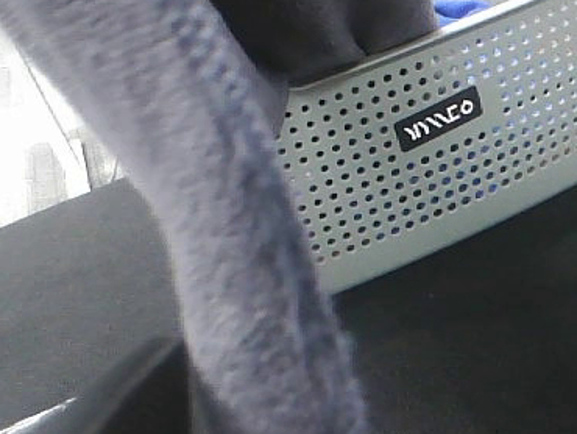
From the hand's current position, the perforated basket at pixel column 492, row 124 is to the right.
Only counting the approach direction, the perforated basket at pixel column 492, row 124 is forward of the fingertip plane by 36.6 cm.
